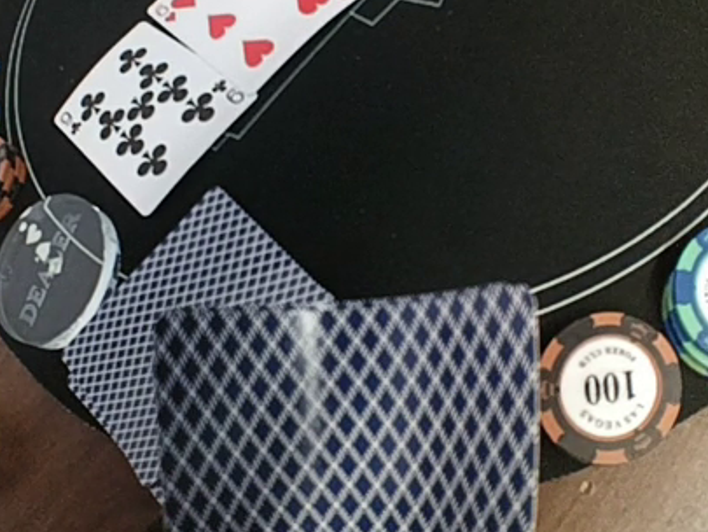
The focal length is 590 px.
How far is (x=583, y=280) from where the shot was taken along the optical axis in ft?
0.52

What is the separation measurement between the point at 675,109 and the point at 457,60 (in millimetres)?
76

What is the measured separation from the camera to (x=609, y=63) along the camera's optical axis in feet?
0.58

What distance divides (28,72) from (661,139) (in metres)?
0.28

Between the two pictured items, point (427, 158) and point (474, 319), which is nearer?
point (474, 319)

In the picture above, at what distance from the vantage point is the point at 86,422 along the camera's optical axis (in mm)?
187

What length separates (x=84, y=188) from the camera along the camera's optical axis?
21.8cm

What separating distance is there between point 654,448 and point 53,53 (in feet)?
0.99

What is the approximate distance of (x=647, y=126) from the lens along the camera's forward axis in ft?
0.55

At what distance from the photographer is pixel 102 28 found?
0.813 ft

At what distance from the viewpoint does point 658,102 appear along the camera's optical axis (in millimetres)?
168

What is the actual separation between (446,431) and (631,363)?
0.328ft

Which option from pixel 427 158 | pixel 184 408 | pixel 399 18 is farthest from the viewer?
pixel 399 18

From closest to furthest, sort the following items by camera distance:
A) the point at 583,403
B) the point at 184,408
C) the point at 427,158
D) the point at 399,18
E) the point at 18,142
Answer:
the point at 184,408 → the point at 583,403 → the point at 427,158 → the point at 399,18 → the point at 18,142

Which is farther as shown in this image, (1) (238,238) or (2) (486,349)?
(1) (238,238)

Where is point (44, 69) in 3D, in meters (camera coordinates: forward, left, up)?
(0.252, 0.153, 0.096)

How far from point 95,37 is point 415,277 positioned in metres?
0.20

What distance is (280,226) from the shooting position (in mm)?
190

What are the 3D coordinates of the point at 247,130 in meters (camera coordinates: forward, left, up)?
(0.205, 0.038, 0.048)

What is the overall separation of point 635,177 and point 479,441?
0.432ft

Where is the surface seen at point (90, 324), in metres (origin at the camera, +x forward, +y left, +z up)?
(0.193, 0.093, -0.022)

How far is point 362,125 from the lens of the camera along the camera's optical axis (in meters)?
0.19

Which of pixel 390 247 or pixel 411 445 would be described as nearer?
pixel 411 445
